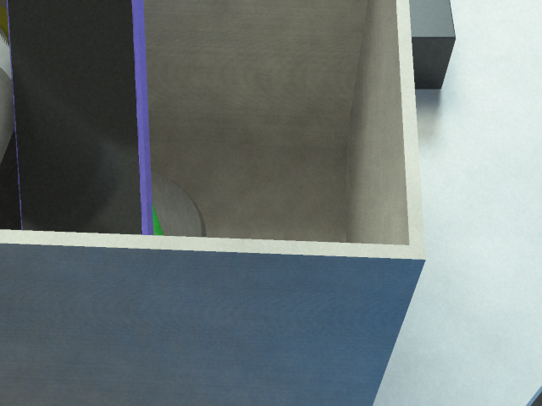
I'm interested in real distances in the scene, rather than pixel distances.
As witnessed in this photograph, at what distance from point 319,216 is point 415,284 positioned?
0.806 ft

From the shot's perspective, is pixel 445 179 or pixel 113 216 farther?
pixel 445 179

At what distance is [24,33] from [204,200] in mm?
180

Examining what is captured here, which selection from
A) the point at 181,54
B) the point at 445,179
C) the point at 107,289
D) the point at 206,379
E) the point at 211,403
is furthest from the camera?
the point at 445,179

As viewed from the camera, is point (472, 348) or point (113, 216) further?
point (472, 348)

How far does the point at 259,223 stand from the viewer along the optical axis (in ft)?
1.709

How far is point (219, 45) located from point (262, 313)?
21.2cm

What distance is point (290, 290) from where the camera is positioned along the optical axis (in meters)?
0.288

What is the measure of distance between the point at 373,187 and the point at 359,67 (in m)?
0.115

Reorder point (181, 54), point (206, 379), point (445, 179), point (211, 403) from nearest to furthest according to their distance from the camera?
point (206, 379), point (211, 403), point (181, 54), point (445, 179)

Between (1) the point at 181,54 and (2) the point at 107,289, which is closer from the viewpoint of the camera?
(2) the point at 107,289

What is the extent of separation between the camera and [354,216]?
467mm

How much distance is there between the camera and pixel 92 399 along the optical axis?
15.67 inches

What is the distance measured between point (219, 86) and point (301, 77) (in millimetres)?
50

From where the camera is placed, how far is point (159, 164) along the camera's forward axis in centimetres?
54.3

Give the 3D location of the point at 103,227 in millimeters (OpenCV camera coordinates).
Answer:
(-75, 11, 379)

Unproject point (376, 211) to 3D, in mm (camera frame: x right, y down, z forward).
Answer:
(45, 3, 362)

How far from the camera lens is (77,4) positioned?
36.9 cm

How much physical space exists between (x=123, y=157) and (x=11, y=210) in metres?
0.105

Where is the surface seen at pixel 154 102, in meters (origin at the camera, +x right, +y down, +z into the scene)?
(-0.072, -0.062, 0.518)

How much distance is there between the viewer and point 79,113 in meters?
0.376

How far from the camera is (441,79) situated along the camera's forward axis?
1.877 ft

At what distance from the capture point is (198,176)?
1.767 ft
